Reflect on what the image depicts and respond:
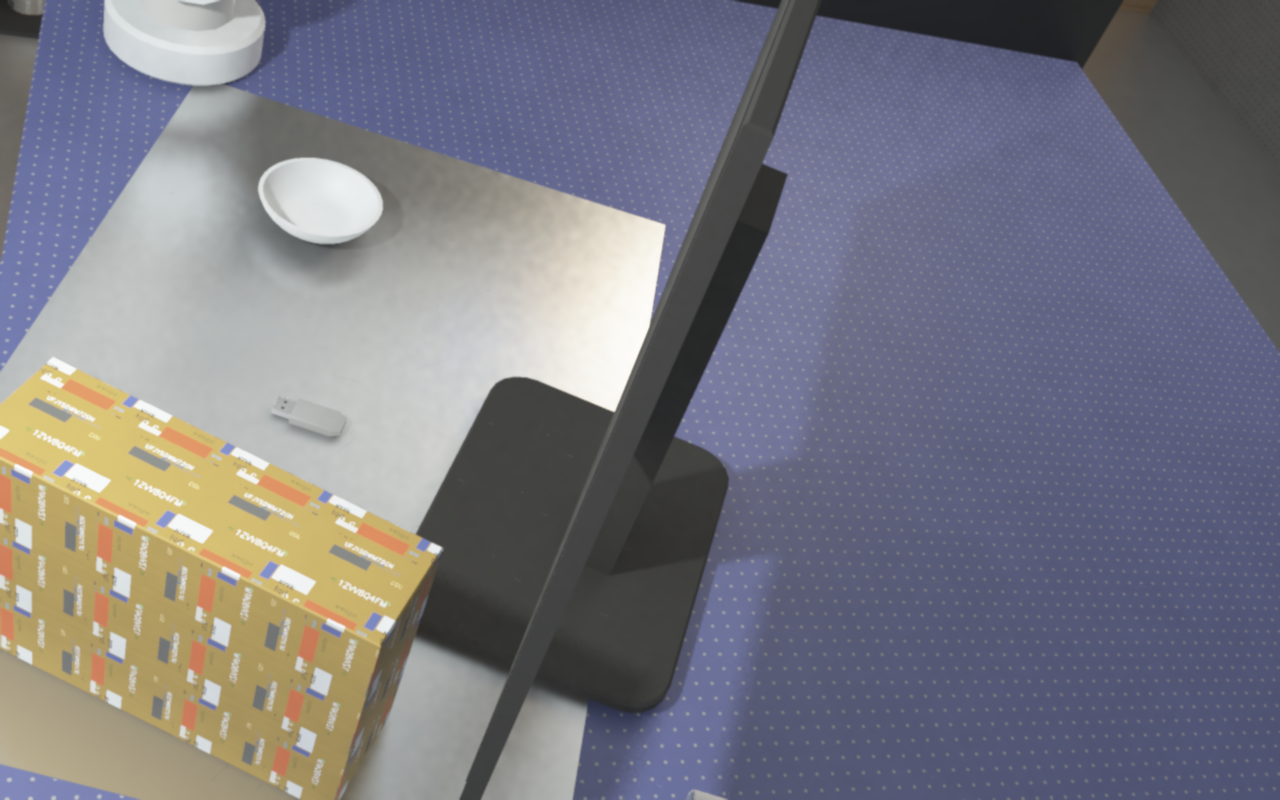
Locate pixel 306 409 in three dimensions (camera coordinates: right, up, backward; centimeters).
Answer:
(-20.6, -0.6, -85.7)

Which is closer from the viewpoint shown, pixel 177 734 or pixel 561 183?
pixel 177 734

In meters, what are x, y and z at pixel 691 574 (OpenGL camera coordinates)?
(0.032, -0.107, -0.853)

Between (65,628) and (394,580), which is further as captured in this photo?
(65,628)

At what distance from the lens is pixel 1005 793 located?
822 mm

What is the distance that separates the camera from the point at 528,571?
0.817m

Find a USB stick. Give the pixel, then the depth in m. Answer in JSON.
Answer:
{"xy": [310, 416], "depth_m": 0.854}

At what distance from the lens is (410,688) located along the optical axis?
0.750 meters

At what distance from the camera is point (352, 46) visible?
3.807ft

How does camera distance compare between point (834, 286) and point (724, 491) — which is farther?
point (834, 286)

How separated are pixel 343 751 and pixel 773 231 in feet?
2.111

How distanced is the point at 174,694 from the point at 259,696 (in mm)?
53

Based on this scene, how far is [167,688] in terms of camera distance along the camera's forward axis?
2.183ft

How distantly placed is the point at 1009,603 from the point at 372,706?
0.470 metres

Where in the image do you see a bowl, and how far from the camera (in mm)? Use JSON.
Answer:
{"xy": [320, 200], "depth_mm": 1003}

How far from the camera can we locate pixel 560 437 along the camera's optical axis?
90.1 cm

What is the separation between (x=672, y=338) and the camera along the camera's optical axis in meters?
0.381

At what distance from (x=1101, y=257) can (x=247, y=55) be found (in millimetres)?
774

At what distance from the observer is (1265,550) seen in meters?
1.056
